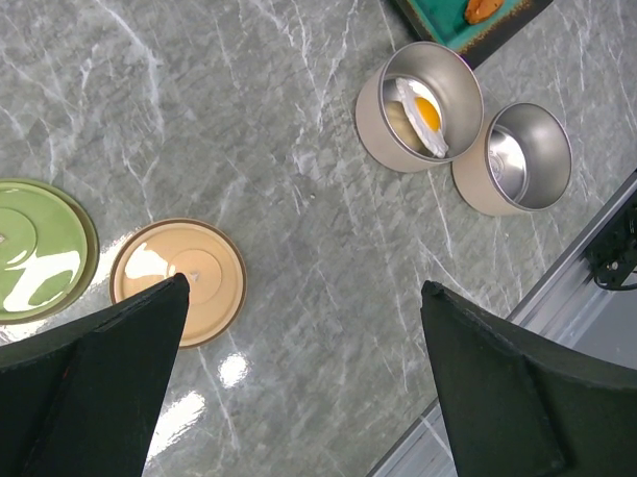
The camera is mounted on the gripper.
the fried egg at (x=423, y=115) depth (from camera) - 39 centimeters
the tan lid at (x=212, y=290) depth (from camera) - 36 centimeters
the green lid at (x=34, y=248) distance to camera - 32 centimeters
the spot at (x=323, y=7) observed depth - 42 centimeters
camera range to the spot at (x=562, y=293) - 51 centimeters
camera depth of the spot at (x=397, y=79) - 39 centimeters
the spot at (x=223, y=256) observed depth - 36 centimeters
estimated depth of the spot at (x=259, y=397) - 38 centimeters
